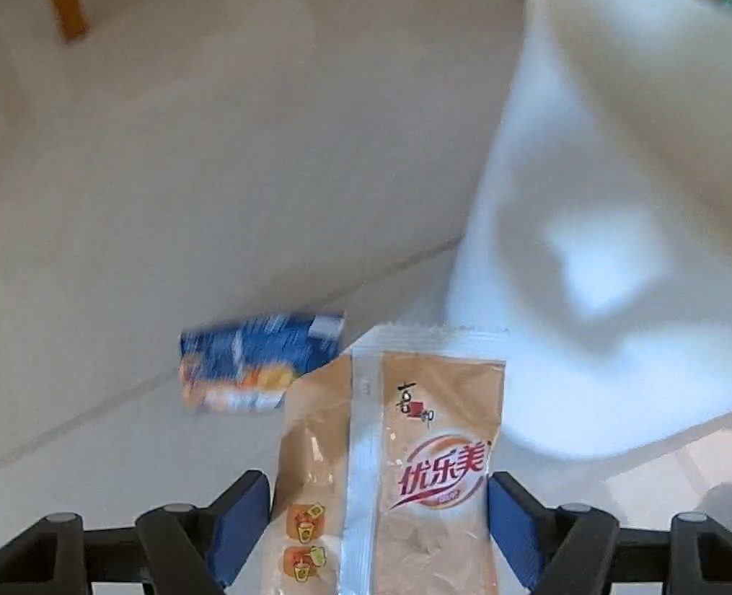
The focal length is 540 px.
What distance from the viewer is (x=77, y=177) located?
1.521 ft

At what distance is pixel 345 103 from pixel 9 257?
0.37 metres

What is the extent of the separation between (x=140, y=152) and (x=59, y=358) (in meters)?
0.22

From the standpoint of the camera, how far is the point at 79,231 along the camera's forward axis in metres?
0.44

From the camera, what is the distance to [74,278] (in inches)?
16.29

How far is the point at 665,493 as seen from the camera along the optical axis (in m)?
0.34

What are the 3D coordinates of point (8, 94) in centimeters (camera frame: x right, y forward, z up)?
(-44.8, 52.3, 26.9)

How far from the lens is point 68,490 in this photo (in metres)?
0.33

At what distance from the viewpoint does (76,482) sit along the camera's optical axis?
1.102 feet

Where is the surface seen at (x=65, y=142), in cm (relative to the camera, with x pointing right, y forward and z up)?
(-31.7, 48.5, 17.2)

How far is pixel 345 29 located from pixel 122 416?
50.4 cm

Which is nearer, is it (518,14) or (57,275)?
(57,275)

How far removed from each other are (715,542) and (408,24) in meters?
0.67

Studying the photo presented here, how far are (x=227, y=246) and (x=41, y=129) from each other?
0.29 m

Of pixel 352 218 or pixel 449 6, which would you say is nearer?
pixel 352 218

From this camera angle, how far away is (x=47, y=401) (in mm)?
362

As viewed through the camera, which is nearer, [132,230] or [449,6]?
[132,230]

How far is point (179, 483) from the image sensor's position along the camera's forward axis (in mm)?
341

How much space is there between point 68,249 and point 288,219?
202mm

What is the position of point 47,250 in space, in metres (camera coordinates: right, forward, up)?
(-0.290, 0.425, 0.050)

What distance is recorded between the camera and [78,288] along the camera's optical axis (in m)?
0.41
